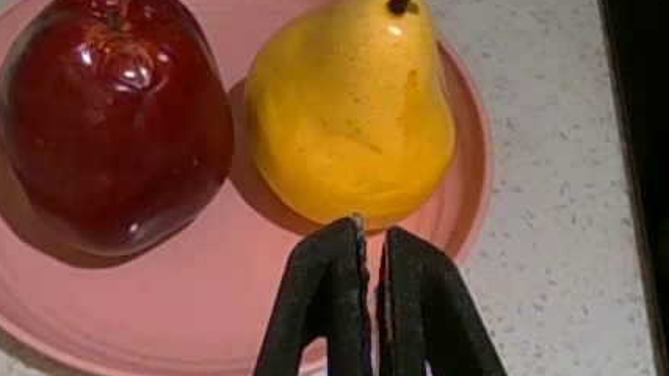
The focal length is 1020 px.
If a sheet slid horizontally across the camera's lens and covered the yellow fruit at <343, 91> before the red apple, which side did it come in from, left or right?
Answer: right
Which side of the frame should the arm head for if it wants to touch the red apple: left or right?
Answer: left
